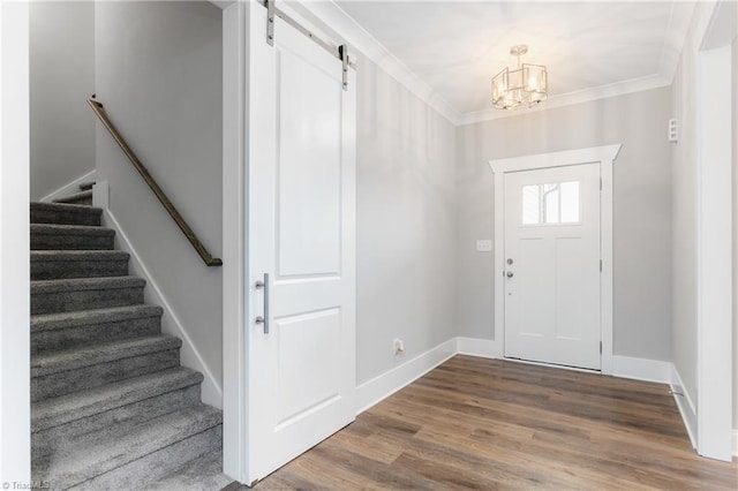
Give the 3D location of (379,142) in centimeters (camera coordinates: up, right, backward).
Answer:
(81, 9, -316)

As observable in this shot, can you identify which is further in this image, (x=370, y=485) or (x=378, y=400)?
(x=378, y=400)

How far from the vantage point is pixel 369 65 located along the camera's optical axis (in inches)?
120

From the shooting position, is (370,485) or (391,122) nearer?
(370,485)

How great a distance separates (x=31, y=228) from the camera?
272 cm

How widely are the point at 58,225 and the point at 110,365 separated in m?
1.37

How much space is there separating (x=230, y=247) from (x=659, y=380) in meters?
3.72

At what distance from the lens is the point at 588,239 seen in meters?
3.83

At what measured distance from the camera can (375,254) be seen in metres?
3.07

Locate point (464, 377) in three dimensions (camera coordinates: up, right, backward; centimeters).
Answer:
(-120, 86, -364)

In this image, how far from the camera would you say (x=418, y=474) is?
2.06 m

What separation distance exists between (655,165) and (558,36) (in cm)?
158

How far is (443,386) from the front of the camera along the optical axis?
3389 millimetres

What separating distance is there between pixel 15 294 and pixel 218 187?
3.95ft

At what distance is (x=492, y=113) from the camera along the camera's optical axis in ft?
14.1

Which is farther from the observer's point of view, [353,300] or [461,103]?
[461,103]

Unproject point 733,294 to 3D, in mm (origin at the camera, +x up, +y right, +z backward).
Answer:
(-273, 2032, -2230)

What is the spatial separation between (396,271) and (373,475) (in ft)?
5.32

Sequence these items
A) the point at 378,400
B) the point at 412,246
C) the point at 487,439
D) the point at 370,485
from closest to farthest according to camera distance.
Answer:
the point at 370,485, the point at 487,439, the point at 378,400, the point at 412,246

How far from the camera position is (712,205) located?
2.21m

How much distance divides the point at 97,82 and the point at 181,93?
1337 mm

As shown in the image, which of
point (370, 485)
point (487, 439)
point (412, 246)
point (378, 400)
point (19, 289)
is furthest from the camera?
point (412, 246)

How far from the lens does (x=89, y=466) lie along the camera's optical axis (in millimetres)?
1745
